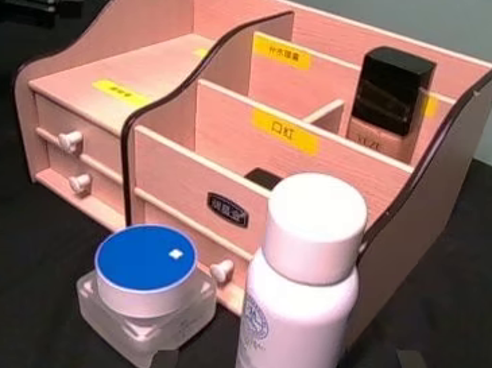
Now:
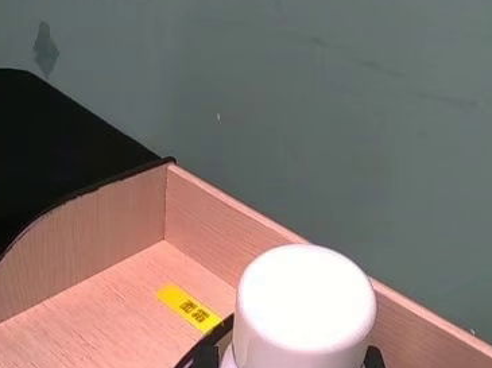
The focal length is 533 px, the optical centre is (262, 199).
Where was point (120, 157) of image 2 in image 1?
hidden
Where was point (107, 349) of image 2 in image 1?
[169, 70]
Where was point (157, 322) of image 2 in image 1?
[196, 62]
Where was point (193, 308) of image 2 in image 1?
hidden
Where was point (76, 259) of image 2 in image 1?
[142, 28]
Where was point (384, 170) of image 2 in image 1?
[342, 0]
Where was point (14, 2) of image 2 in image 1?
out of view
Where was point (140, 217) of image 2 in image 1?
[179, 10]
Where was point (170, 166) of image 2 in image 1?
out of view
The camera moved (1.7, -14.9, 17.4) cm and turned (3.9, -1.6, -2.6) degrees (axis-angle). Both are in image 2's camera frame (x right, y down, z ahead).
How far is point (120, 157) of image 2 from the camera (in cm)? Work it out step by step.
Match in image 1: hidden, so can't triangulate
Depth by eye ≈ 58.6 cm
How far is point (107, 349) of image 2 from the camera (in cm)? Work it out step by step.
Match in image 1: (169, 70)
Lens distortion: small
Without the rotation = (169, 70) rotated by (-3.9, 1.6, 2.6) degrees = (190, 105)
Parallax in y = 105 − 349 = -244 px
Pixels from centre = 105 − 199 = -94 px
Depth = (focal length × move down − pixels from centre × move ahead) / parallax = (533 × (-14.9) − (-94) × 17.4) / (-244) = (-7941.7 − (-1635.6)) / (-244) = -6306.1 / (-244) = 25.8 cm
